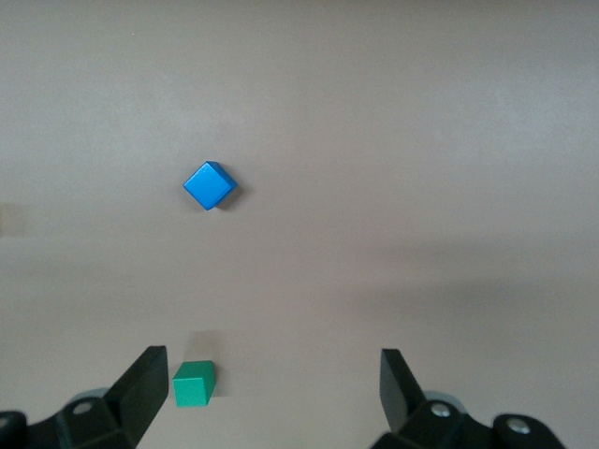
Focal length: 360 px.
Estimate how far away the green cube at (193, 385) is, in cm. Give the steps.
True size ≈ 6.7 cm
Endpoints: (193, 361), (193, 406)
Size in the image = 406 - 361 = 45 px
Depth = focal length * true size / size in the image = 360 * 6.7 / 45 = 53.6 cm
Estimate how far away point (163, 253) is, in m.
0.565
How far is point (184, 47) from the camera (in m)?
0.512
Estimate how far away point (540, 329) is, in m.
0.581
